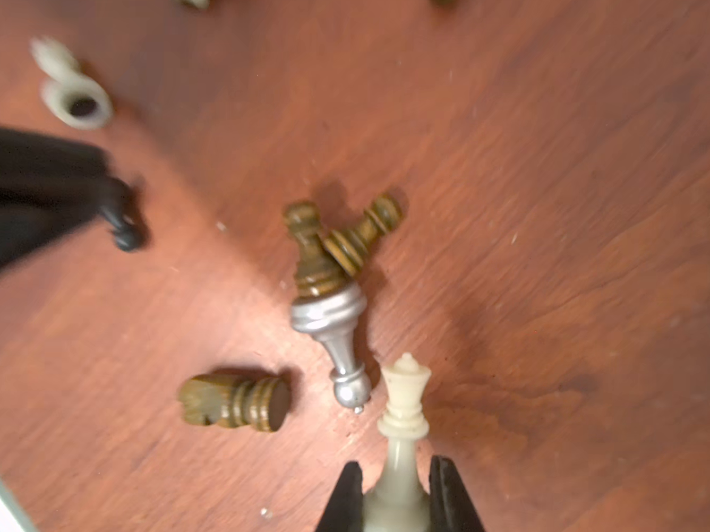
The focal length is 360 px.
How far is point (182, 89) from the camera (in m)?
0.131
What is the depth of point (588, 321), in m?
0.123
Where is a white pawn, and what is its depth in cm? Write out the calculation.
Pixel: (73, 95)
Edges: (45, 103), (81, 71)
Span in the image = √((81 - 45)² + (103 - 71)²) = 48 px
Physical span ≈ 1.7 cm
Distance from the camera = focal length · physical span / span in the image = 360 · 1.7 / 48 = 12.8 cm
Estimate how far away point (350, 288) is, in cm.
11.5
